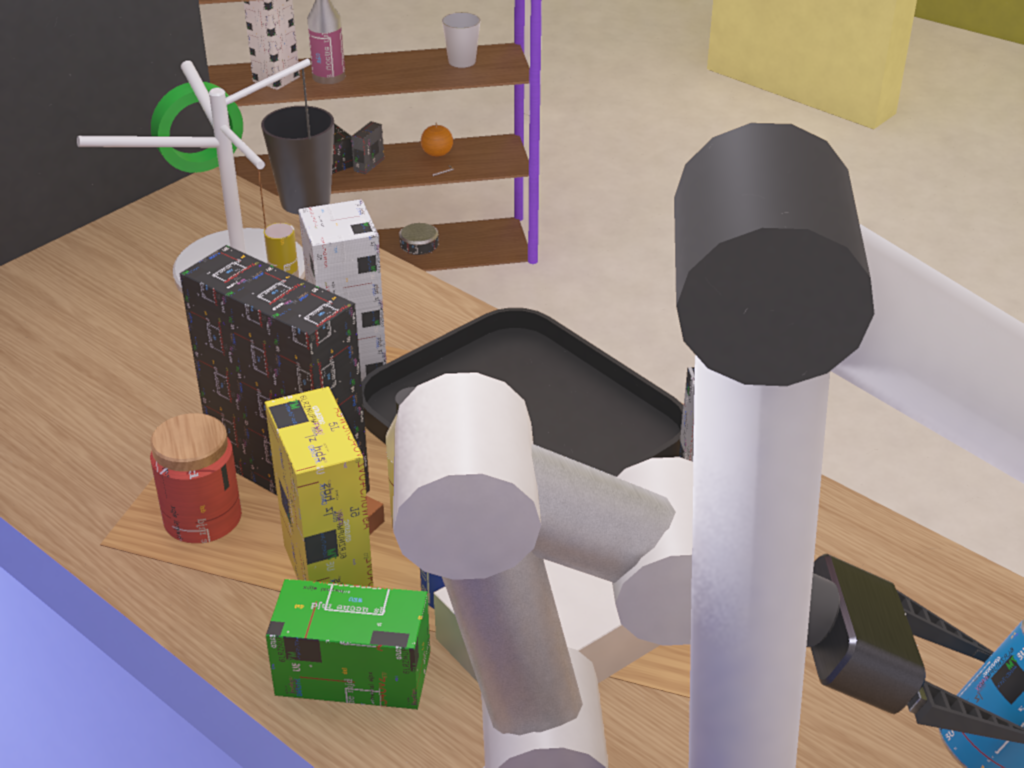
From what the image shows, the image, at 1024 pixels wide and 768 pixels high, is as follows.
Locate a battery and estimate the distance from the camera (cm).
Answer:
(281, 247), 156.7 cm

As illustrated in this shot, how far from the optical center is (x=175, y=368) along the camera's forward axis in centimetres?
157.5

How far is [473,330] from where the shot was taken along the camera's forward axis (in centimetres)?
159.8

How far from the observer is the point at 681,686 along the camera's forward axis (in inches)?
48.36

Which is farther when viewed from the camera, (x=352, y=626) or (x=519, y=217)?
(x=519, y=217)

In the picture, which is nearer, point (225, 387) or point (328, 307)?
point (328, 307)

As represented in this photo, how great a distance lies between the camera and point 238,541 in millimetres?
1364

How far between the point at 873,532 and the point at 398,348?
1.795 ft

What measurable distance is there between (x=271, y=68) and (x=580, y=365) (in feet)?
4.943

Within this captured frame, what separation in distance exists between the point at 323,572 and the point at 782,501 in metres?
0.634

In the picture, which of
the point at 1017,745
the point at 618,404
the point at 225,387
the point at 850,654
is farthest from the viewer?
the point at 618,404

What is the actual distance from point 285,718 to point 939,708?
52.8 cm

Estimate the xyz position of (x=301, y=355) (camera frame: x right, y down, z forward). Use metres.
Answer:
(-0.183, -0.025, 1.266)

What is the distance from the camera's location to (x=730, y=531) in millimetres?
721

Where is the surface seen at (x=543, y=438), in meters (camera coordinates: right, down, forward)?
(0.032, 0.055, 1.477)

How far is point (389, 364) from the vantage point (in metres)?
1.534

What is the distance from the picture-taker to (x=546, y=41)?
13.233 ft

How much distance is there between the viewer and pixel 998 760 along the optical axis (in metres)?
1.035
